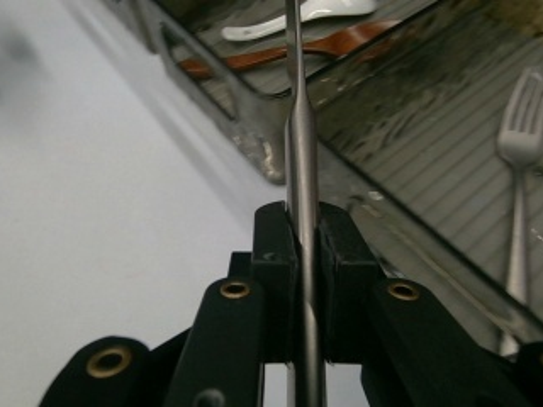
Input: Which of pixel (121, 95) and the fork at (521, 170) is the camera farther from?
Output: Pixel (121, 95)
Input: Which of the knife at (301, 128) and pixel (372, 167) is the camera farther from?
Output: Pixel (372, 167)
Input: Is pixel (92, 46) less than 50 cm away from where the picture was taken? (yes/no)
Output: Yes
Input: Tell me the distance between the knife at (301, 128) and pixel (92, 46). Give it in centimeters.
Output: Approx. 30 cm
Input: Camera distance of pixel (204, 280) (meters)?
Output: Approx. 0.21 m
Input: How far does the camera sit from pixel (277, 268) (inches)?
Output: Approx. 3 in
